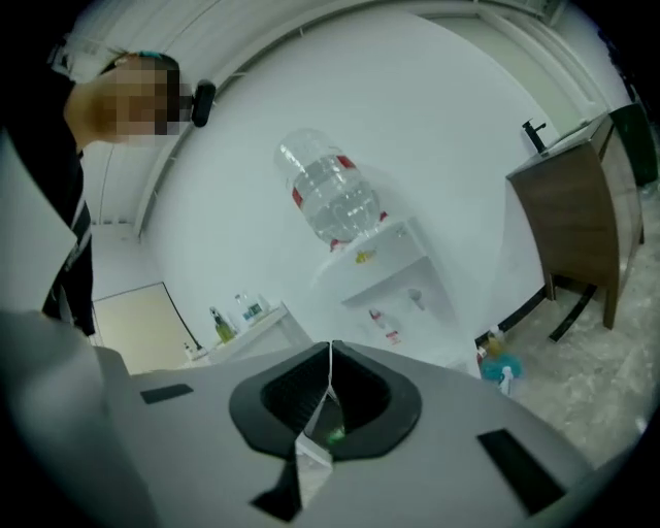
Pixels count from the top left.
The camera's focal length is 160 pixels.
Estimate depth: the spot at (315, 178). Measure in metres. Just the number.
0.433

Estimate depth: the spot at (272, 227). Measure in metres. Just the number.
0.794

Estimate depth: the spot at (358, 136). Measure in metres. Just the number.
0.633

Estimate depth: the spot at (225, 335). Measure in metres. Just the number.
0.586

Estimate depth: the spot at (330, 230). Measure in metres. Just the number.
0.459

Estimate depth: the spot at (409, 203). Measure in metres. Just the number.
0.627

